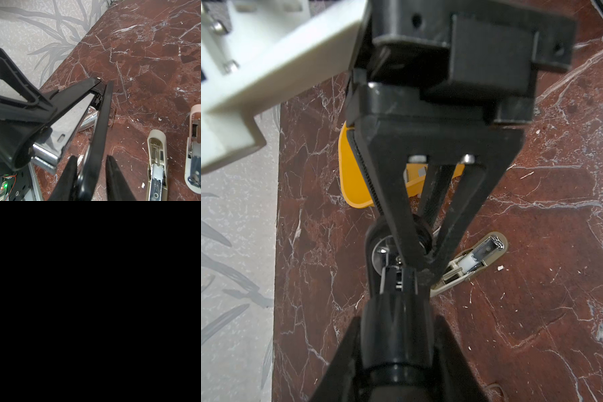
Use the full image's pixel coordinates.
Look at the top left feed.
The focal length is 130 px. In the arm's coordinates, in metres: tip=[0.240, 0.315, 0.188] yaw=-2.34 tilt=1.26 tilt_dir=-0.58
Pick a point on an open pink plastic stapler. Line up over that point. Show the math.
Open pink plastic stapler: pixel (198, 140)
Where the gripper would land: (88, 161)
Gap right in the image: about 0.093 m
Gap up in the image: about 0.044 m
Image right, in the arm's axes = (cos(yaw), sin(yaw)) = (cos(-2.34), sin(-2.34)) = (-0.696, -0.718)
Image up, in the arm's axes = (-sin(yaw), cos(yaw)) = (0.718, -0.696)
Move = gap right * image right + gap up * image up = 0.093 * (-0.696, -0.718) + 0.044 * (0.718, -0.696) = (-0.033, -0.097) m
Goal = tip + move = (0.240, 0.315) + (-0.033, -0.097) = (0.207, 0.218) m
Distance to move = sqrt((-0.033)^2 + (-0.097)^2) = 0.102 m
Lined up before the move (within 0.02 m)? 0.102 >= 0.02, so no
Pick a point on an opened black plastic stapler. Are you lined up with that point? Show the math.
Opened black plastic stapler: pixel (101, 118)
Where the gripper would land: (88, 161)
Gap right in the image: about 0.017 m
Gap up in the image: about 0.022 m
Image right, in the arm's axes = (cos(yaw), sin(yaw)) = (cos(-2.34), sin(-2.34)) = (-0.696, -0.718)
Image up, in the arm's axes = (-sin(yaw), cos(yaw)) = (0.718, -0.696)
Move = gap right * image right + gap up * image up = 0.017 * (-0.696, -0.718) + 0.022 * (0.718, -0.696) = (0.004, -0.028) m
Goal = tip + move = (0.240, 0.315) + (0.004, -0.028) = (0.244, 0.287) m
Distance to move = sqrt(0.004^2 + (-0.028)^2) = 0.028 m
Lined up (within 0.02 m)? 0.028 >= 0.02, so no
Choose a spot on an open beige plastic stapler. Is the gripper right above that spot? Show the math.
Open beige plastic stapler: pixel (157, 150)
Where the gripper would land: (88, 161)
Gap right in the image: about 0.037 m
Gap up in the image: about 0.035 m
Image right, in the arm's axes = (cos(yaw), sin(yaw)) = (cos(-2.34), sin(-2.34)) = (-0.696, -0.718)
Image up, in the arm's axes = (-sin(yaw), cos(yaw)) = (0.718, -0.696)
Move = gap right * image right + gap up * image up = 0.037 * (-0.696, -0.718) + 0.035 * (0.718, -0.696) = (-0.001, -0.051) m
Goal = tip + move = (0.240, 0.315) + (-0.001, -0.051) = (0.239, 0.264) m
Distance to move = sqrt((-0.001)^2 + (-0.051)^2) = 0.051 m
Lined up (within 0.02 m)? 0.051 >= 0.02, so no
